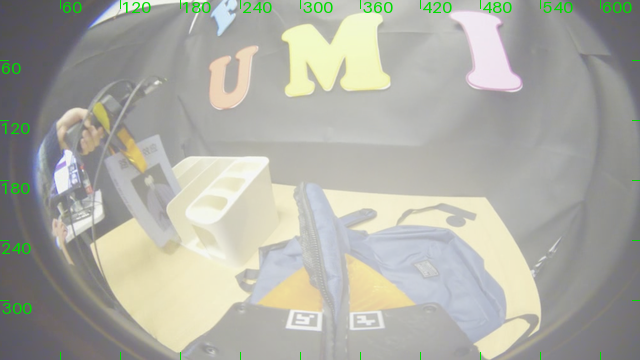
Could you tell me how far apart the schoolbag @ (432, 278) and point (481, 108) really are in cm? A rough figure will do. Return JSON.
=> {"answer_cm": 48}
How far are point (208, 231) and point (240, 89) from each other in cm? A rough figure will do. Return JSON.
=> {"answer_cm": 67}
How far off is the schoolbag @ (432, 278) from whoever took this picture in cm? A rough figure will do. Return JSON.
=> {"answer_cm": 26}
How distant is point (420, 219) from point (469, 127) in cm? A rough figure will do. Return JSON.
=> {"answer_cm": 32}
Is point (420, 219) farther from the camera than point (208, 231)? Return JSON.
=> {"answer": true}
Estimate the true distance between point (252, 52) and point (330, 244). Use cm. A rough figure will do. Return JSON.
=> {"answer_cm": 87}
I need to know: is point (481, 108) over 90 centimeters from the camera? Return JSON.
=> {"answer": false}
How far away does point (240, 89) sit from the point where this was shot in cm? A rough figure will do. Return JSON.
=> {"answer_cm": 72}
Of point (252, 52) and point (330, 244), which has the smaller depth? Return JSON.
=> {"answer": "point (330, 244)"}
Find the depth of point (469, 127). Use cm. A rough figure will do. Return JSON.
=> {"answer_cm": 42}
